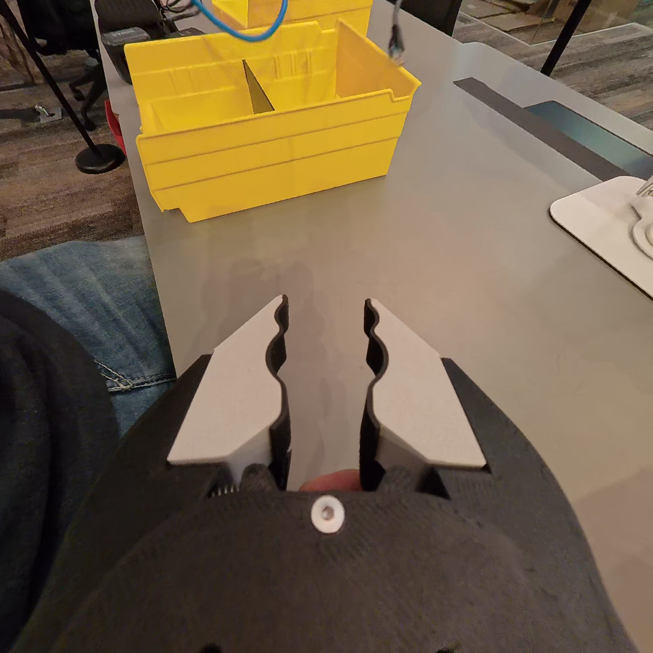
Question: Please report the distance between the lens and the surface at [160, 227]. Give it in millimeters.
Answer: I'd estimate 324 mm.

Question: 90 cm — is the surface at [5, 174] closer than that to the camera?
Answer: no

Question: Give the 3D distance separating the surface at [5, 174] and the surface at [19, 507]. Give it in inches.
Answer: Somewhere around 88.2 in.

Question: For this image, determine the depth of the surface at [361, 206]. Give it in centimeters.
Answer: Its depth is about 34.5 cm.

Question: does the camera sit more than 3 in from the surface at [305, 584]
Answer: no

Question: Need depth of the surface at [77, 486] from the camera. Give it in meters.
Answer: That's 0.184 m.

